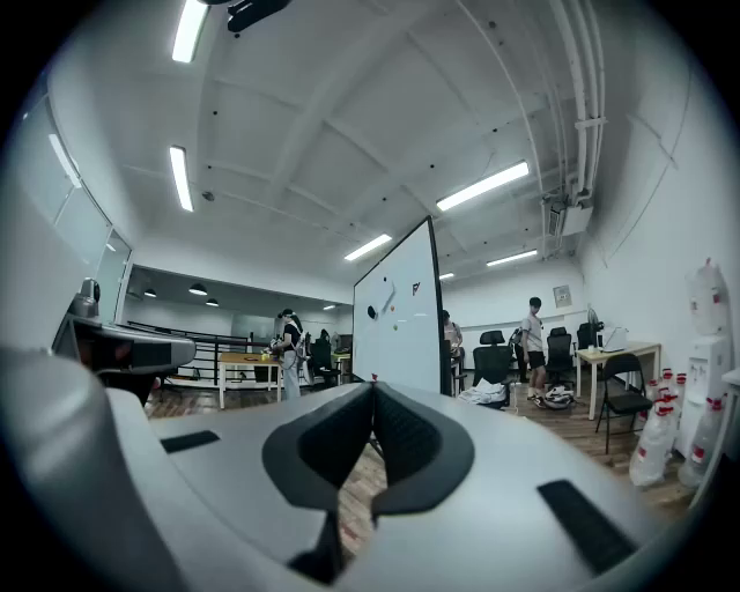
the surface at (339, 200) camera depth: 10.6 feet
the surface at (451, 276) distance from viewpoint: 18.1 feet
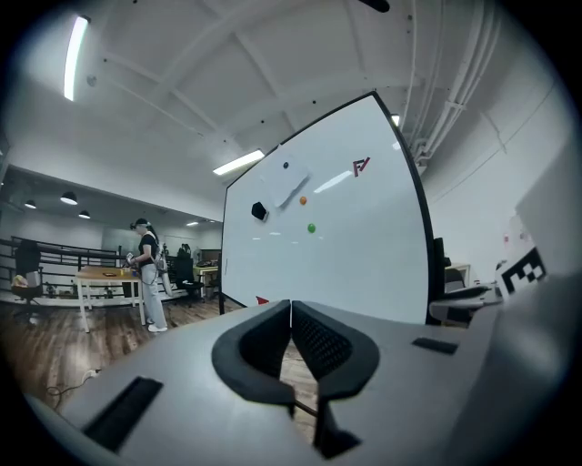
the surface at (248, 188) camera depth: 2.8 feet
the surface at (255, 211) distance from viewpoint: 2.3 feet
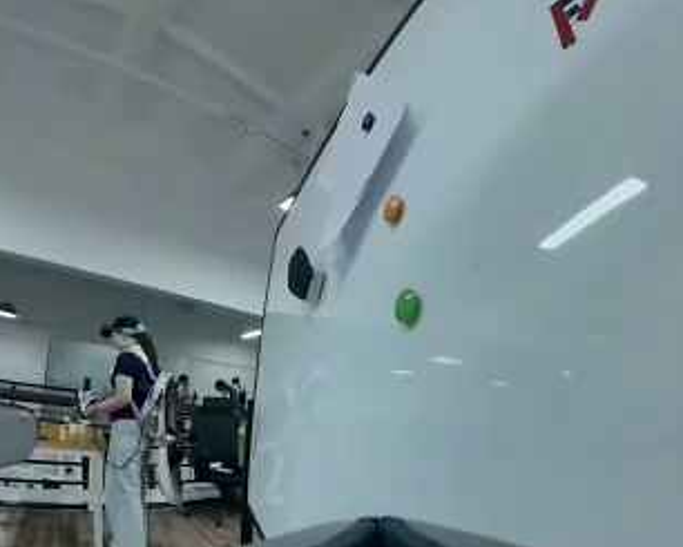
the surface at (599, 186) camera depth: 0.5 feet
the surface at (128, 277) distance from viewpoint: 10.7 feet
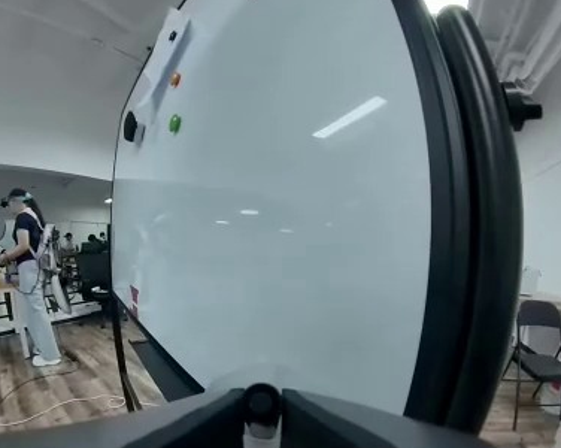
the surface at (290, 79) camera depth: 0.6 feet
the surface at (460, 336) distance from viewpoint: 0.3 feet
